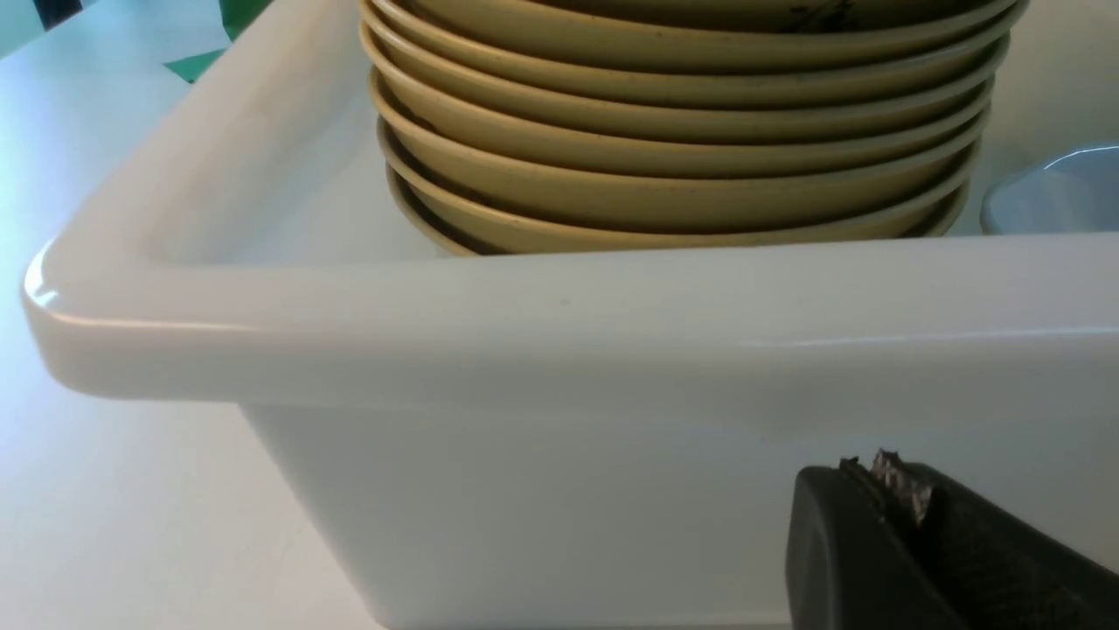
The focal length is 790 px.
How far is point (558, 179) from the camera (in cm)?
21.2
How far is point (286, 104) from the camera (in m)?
0.23
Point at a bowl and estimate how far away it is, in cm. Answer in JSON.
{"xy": [545, 31], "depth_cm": 19.5}
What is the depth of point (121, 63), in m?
0.71
